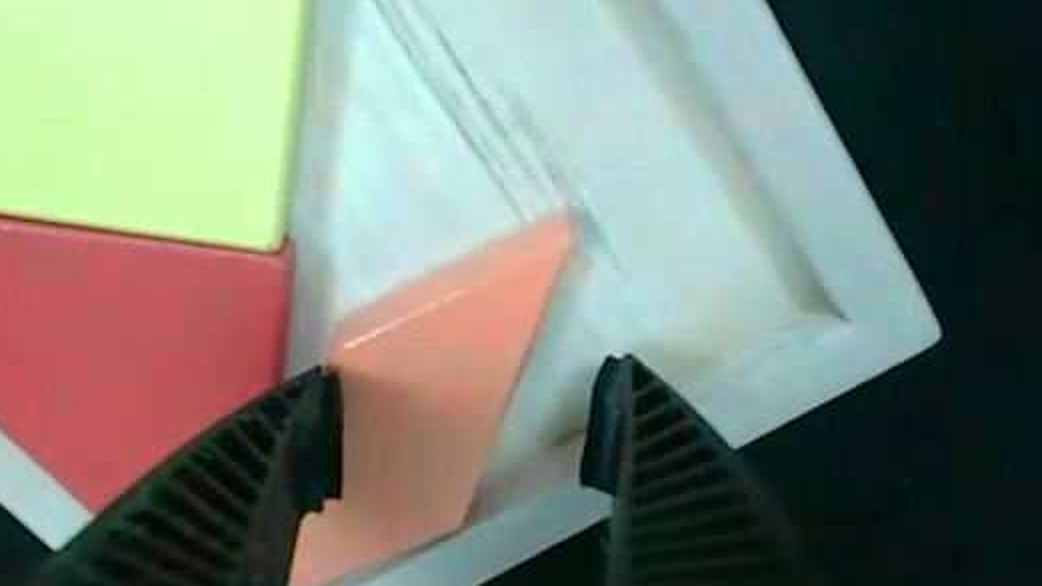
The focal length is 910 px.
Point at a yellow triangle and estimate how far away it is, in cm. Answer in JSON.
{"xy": [109, 27], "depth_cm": 10.2}
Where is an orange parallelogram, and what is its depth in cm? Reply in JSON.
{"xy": [439, 383], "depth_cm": 11.9}
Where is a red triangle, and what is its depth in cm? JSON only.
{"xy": [69, 347], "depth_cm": 11.6}
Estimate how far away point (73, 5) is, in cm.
10.1
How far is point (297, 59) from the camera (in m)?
0.10
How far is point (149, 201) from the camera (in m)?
0.11
